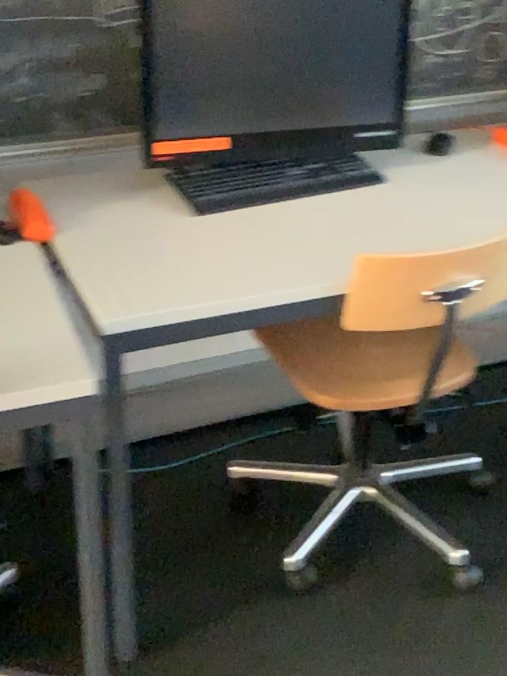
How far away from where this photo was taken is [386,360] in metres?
2.23

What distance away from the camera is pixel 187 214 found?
222cm

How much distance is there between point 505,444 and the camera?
281 centimetres

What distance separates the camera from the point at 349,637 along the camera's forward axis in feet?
7.28

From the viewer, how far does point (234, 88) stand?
7.44ft

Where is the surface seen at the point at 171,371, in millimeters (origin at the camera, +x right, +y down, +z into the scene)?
(-218, 87, 3001)

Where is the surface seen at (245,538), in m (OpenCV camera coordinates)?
(-0.02, 0.44, 2.49)

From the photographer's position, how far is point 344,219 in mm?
2214

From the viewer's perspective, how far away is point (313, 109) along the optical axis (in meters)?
2.34

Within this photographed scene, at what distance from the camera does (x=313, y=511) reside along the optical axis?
2555 mm

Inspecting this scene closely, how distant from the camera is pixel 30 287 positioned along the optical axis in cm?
191

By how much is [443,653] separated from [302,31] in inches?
49.7

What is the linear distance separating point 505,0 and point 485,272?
1037mm

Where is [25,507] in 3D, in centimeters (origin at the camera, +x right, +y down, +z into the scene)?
(-52, 38, 258)
